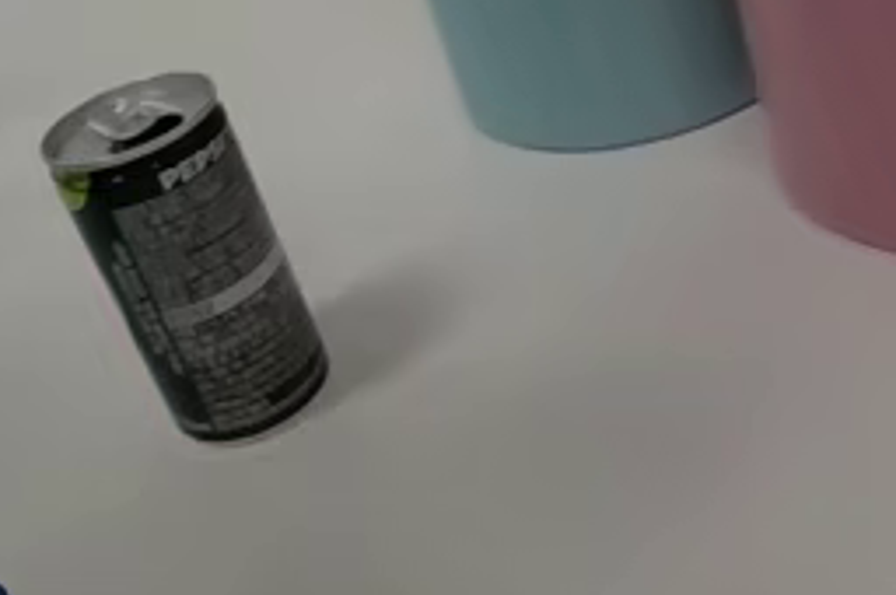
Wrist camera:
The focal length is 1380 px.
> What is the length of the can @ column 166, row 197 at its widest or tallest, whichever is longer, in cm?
About 11.2 cm.
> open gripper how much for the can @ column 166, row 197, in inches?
Approximately 1.9 in.
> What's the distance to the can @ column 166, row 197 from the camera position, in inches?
About 14.8 in from the camera.
